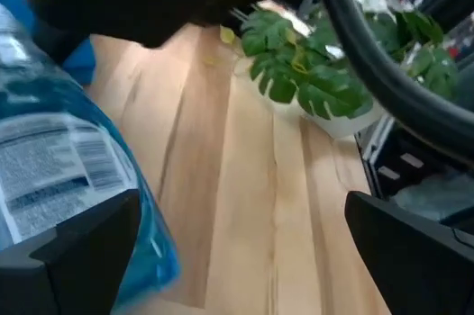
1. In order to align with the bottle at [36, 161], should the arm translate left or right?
left
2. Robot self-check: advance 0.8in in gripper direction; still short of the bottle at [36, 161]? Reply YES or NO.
NO
